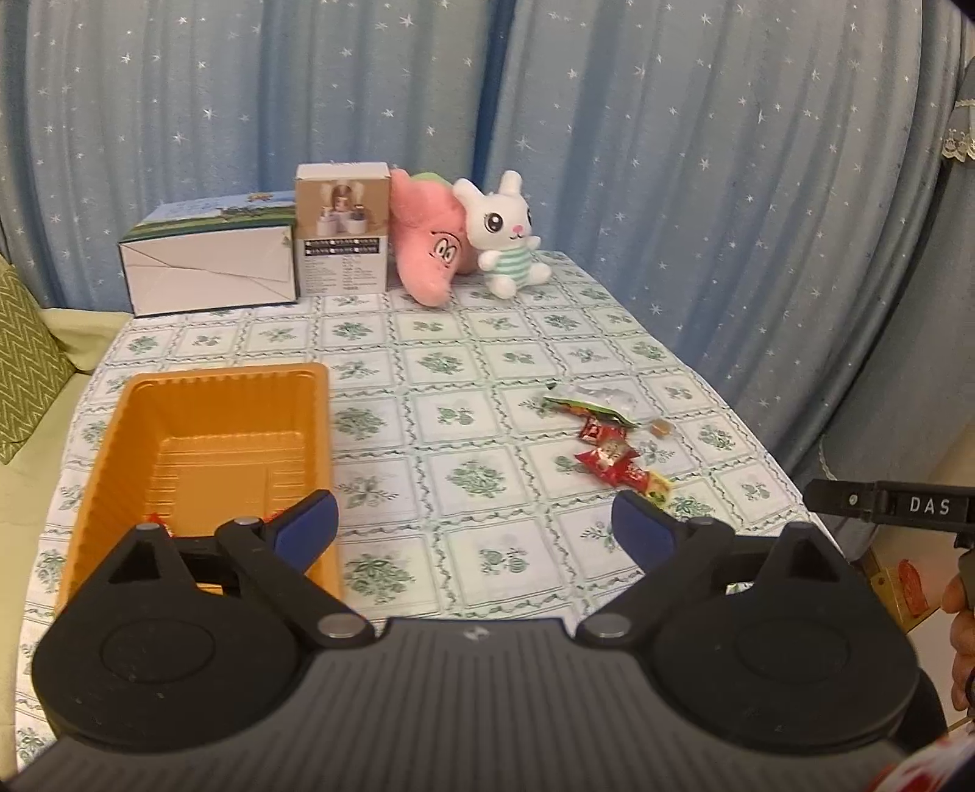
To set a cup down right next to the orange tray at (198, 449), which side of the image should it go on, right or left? Left.
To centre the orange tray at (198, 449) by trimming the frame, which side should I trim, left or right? Right.
